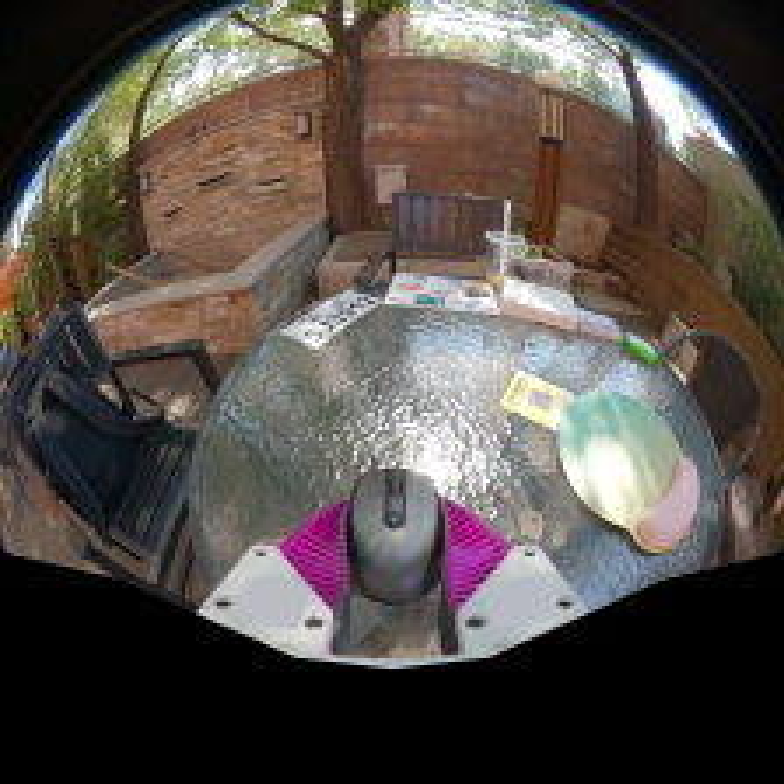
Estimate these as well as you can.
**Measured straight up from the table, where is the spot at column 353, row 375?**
0 millimeters

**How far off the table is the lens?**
248 millimeters

